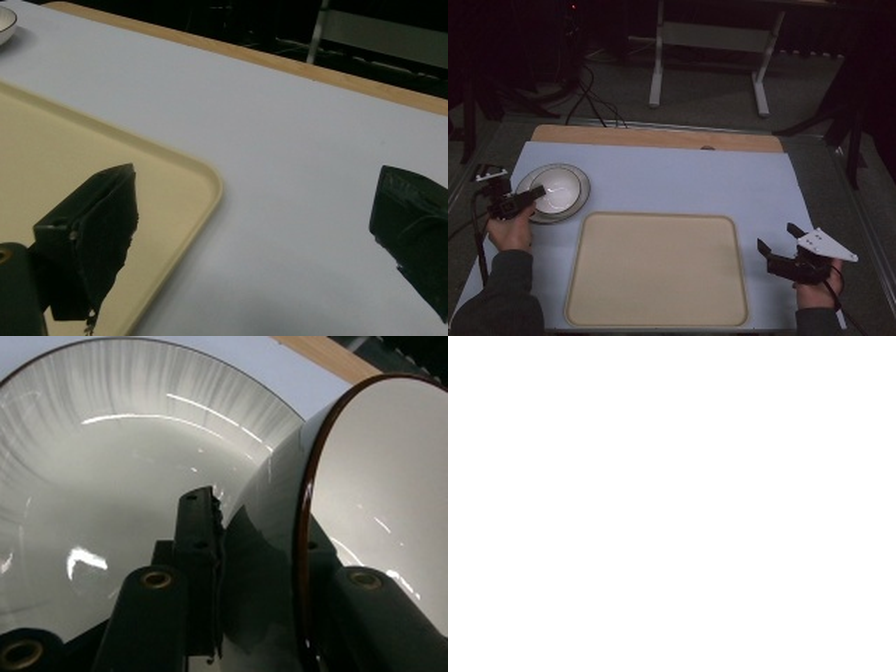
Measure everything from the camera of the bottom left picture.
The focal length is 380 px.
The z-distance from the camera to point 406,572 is 7.3 in.
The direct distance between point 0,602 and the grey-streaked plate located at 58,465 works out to 2.2 in.
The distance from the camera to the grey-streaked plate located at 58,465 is 5.5 in.
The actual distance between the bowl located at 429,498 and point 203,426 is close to 4.3 in.
